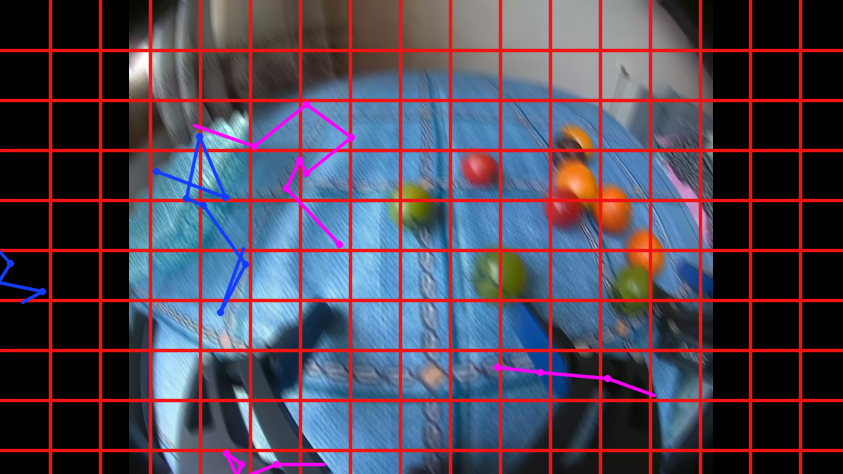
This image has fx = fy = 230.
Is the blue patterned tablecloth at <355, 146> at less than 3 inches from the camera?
No.
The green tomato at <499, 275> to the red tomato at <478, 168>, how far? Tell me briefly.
~3.4 inches
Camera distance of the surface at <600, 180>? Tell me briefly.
About 6.8 inches from the camera.
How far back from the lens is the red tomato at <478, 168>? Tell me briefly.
Depth: 6.0 inches.
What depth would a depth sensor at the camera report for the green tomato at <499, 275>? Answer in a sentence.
I'd estimate 3.9 inches.
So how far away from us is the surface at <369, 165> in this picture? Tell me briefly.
Looks like 7.1 inches.
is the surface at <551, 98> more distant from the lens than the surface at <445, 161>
Yes.
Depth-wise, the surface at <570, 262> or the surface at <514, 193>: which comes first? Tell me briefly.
The surface at <570, 262>, it seems.
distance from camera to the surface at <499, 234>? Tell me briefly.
Maybe 5.5 inches.
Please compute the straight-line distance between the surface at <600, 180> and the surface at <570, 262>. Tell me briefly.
Approximately 5.0 inches.
